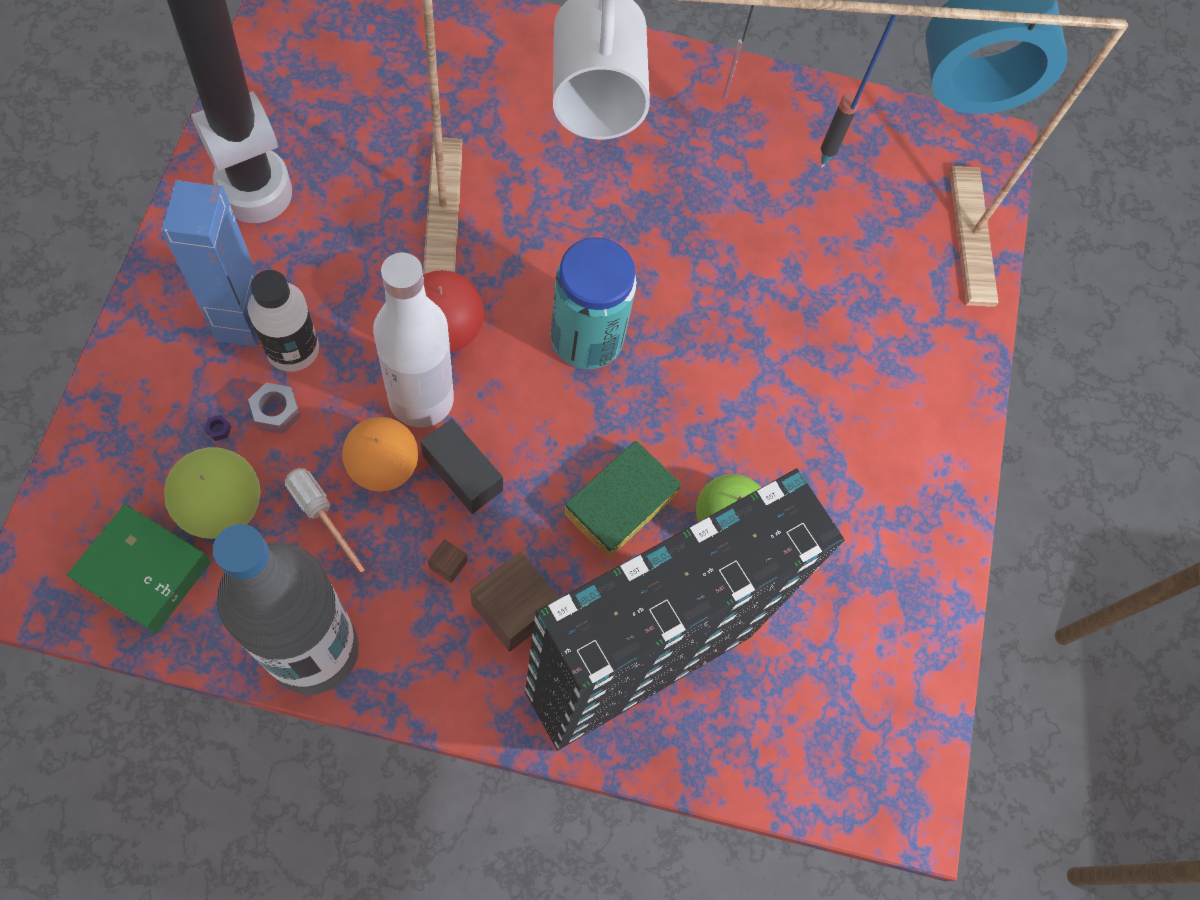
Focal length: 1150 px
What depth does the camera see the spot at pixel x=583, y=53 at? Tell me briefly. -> Maybe 892 mm.
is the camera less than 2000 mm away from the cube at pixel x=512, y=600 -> yes
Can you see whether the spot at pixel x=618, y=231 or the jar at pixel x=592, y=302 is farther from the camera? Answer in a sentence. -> My answer is the spot at pixel x=618, y=231.
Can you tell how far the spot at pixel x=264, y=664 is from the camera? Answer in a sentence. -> I'd say 850 mm.
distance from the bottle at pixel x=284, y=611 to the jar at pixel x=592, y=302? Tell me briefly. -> 370 mm or so.
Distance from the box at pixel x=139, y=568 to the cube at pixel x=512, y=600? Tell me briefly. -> roughly 311 mm
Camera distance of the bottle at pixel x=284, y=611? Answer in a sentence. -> Its depth is about 760 mm.
